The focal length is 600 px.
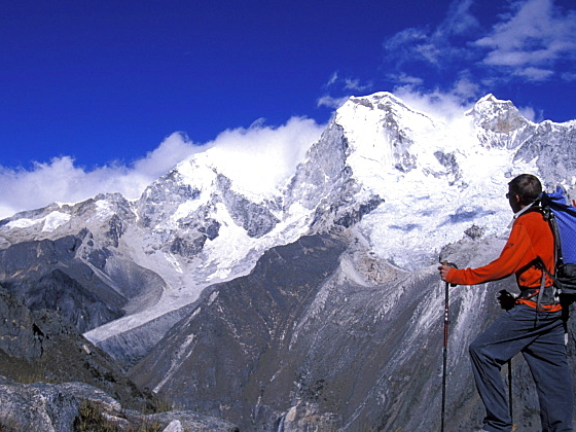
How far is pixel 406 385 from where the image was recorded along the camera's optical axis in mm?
58262

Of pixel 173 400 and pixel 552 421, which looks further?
pixel 173 400

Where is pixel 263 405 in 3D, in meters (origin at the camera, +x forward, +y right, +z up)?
(76.75, -3.15, -24.84)

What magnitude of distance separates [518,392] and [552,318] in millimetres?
37125

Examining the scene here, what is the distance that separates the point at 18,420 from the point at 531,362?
5167mm

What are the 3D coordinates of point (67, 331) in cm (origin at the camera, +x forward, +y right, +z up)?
(3621, -1342, -709)

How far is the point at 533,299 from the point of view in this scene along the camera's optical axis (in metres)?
5.81

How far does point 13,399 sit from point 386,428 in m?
49.5

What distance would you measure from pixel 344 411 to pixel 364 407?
371cm

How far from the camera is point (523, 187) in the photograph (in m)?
6.23

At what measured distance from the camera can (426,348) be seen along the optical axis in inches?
2481

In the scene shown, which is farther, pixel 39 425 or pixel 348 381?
pixel 348 381

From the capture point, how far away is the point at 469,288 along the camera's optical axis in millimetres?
66569

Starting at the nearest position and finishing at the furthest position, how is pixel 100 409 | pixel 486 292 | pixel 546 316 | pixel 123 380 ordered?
pixel 546 316, pixel 100 409, pixel 123 380, pixel 486 292

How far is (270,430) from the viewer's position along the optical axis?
229ft

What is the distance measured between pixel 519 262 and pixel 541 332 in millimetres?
733

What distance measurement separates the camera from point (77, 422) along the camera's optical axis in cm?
629

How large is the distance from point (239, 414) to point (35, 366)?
5154cm

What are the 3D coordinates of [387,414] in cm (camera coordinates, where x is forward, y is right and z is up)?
(5570, 944, -1886)

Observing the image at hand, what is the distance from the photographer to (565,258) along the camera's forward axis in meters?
5.75

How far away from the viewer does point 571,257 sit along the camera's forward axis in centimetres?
574

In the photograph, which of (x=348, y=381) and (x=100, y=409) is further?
(x=348, y=381)

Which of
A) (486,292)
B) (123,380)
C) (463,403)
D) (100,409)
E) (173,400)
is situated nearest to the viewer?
(100,409)
